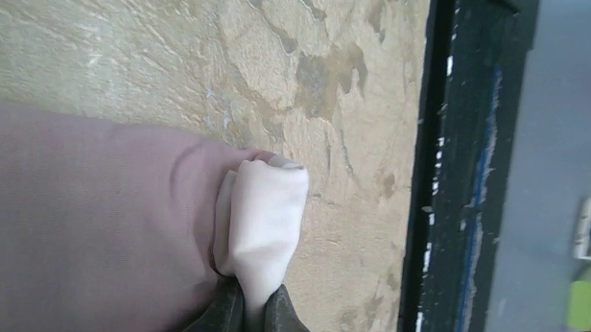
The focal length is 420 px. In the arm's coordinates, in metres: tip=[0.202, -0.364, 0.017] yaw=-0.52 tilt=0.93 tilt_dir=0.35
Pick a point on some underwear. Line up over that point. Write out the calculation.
Underwear: at (31, 230)
Where the gripper would land: (241, 282)
Gap right in the image ≈ -0.067 m
Gap up in the image ≈ 0.029 m
Image right, in the arm's axes = (cos(yaw), sin(yaw)) = (cos(-0.52), sin(-0.52)) = (0.868, -0.497)
Image up, in the arm's axes = (-sin(yaw), cos(yaw)) = (0.497, 0.868)
Move = gap right × image right + gap up × image up = -0.067 × (0.868, -0.497) + 0.029 × (0.497, 0.868) = (-0.044, 0.058) m
Target = tip + move = (0.202, -0.364) + (-0.044, 0.058) = (0.158, -0.306) m
Length of the move = √((-0.044)² + 0.058²) = 0.073 m
Lined up before the move (within 0.02 m)? 0.073 ≥ 0.02, so no
